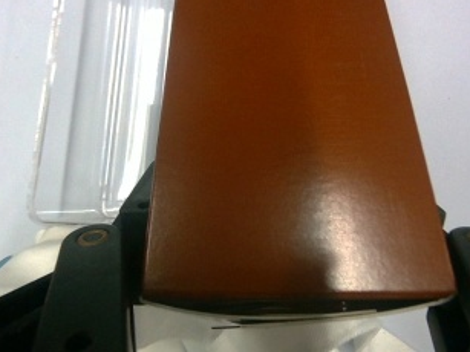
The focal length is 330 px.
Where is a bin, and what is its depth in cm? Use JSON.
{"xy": [86, 107], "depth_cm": 26.0}
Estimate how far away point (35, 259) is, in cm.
17.5
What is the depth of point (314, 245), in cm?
6.9
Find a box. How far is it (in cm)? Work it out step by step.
Location: (293, 153)
Opposite edges: (158, 149), (421, 149)
Span in the image = 421 - 158 = 263 px
Real span ≈ 6.1 cm
Distance from the camera = focal length × real span / span in the image = 330 × 6.1 / 263 = 7.7 cm
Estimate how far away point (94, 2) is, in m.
0.27
